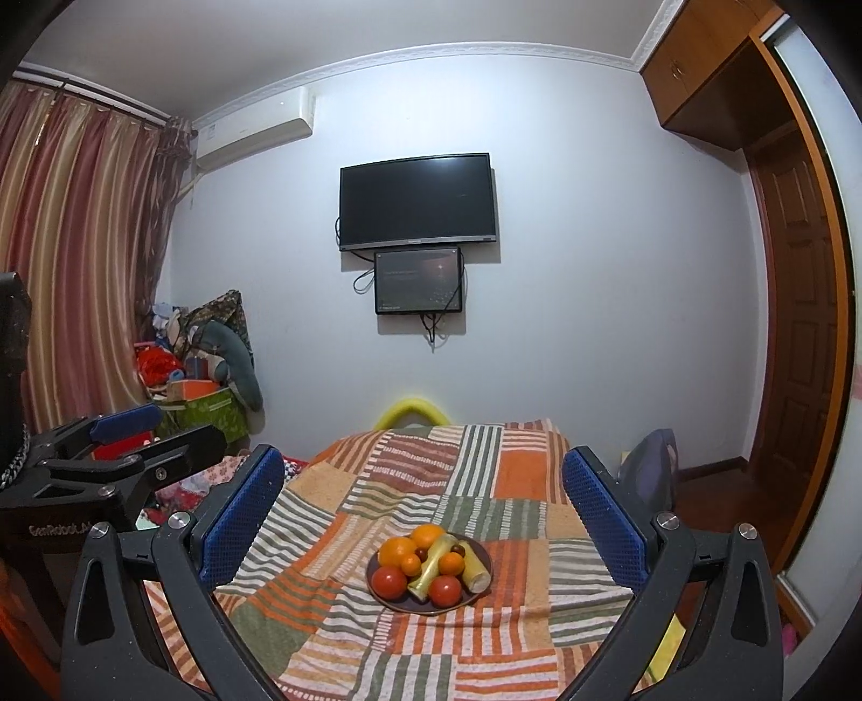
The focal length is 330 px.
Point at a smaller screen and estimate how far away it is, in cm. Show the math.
Position in the image: (419, 281)
Endpoints: (374, 287), (464, 281)
Size in the image = sqrt((464 - 374)^2 + (287 - 281)^2) = 90 px
Real size ≈ 40.7 cm
Depth = focal length * real size / size in the image = 330 * 40.7 / 90 = 149.2 cm
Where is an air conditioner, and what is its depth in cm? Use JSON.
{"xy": [254, 130], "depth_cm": 140.7}
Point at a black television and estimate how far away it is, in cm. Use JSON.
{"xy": [418, 200], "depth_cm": 140.6}
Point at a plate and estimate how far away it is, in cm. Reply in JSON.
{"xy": [468, 597], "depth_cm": 37.4}
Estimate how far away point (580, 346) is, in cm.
144.9
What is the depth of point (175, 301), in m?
1.781
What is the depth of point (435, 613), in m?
0.346
